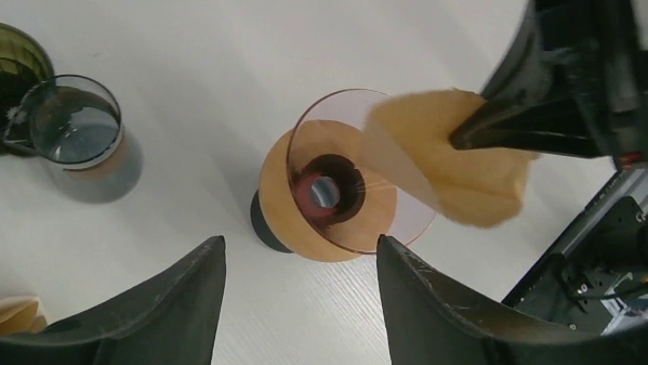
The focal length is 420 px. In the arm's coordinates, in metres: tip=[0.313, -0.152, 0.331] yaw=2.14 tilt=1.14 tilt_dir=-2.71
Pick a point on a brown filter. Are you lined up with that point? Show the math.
Brown filter: pixel (476, 186)
Spot straight below the gripper: (221, 278)
Offset right in the image ≈ 0.128 m
Offset up in the image ≈ 0.044 m
Image right, in the arm's axes = (cos(yaw), sin(yaw)) = (cos(2.14), sin(2.14)) = (-0.539, 0.842)
Image up, in the arm's axes = (-sin(yaw), cos(yaw)) = (-0.842, -0.539)
Move = offset right * image right + offset up * image up = 0.128 * (-0.539, 0.842) + 0.044 * (-0.842, -0.539) = (-0.106, 0.084) m
Target = tip + move = (0.313, -0.152) + (-0.106, 0.084) = (0.207, -0.068) m
Length of the move = sqrt((-0.106)^2 + 0.084^2) = 0.135 m
Lined up (within 0.02 m)? 0.135 >= 0.02, so no
